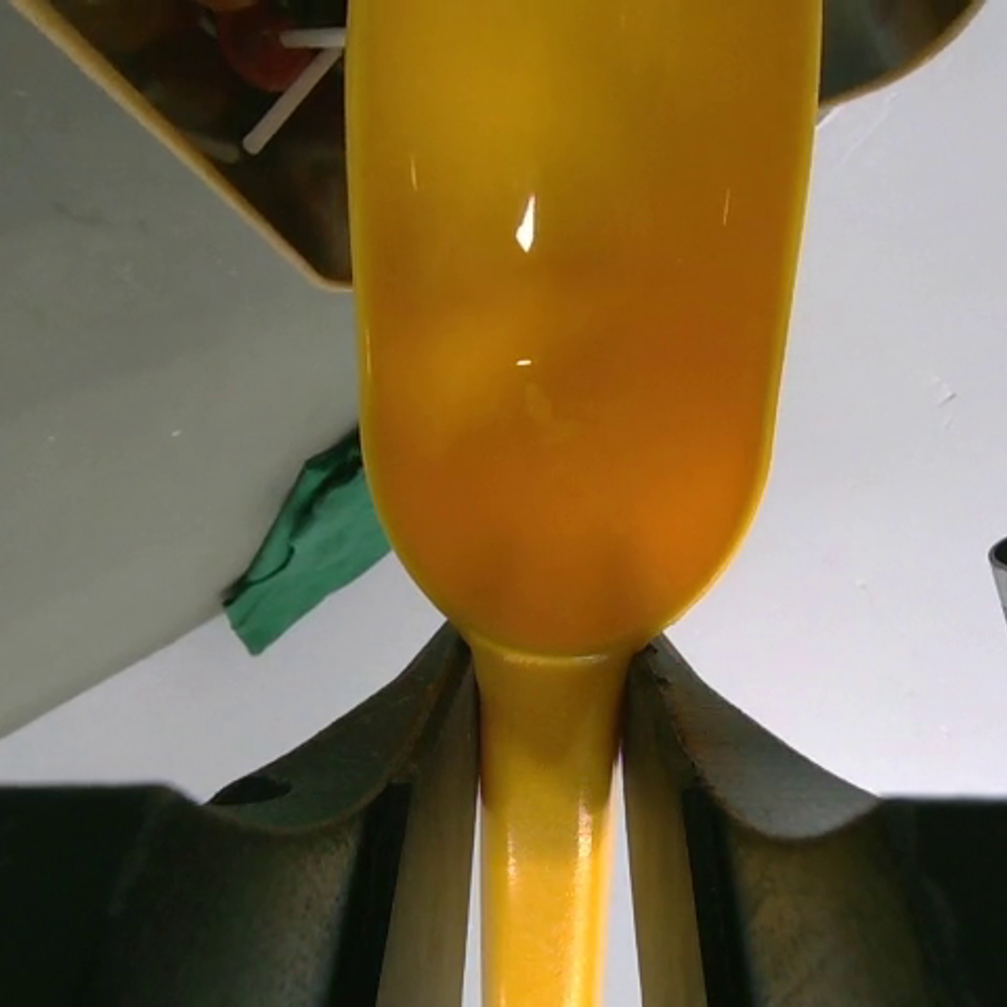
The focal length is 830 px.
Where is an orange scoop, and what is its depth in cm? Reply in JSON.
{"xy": [582, 173], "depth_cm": 9.0}
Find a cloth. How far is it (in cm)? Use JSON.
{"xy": [303, 544], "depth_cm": 45.3}
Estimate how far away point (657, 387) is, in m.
0.101
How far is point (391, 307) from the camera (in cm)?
10.2
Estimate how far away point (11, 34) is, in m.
0.122
